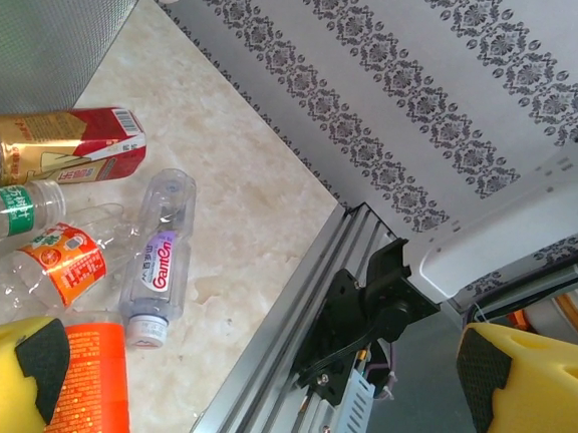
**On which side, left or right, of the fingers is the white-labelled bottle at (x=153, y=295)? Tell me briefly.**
Left, judging by the image.

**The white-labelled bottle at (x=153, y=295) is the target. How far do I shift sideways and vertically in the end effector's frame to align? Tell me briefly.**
You'd move 9.0 centimeters left and 14.5 centimeters down.

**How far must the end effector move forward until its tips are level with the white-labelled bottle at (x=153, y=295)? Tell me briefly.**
18.7 centimeters more.

